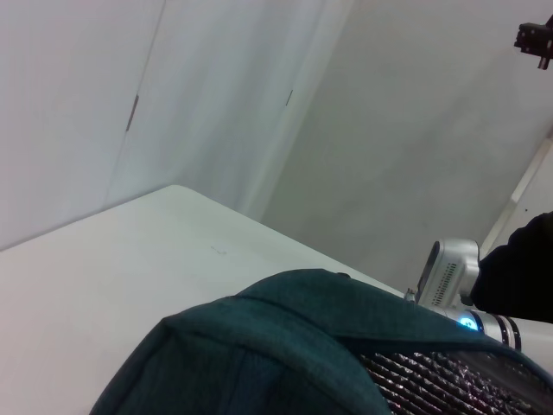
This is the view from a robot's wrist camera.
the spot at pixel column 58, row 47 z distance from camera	1.4 feet
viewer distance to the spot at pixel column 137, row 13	1.6 feet
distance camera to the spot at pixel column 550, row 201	5.1 feet
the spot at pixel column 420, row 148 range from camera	4.9 feet
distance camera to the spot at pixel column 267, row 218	5.4 feet
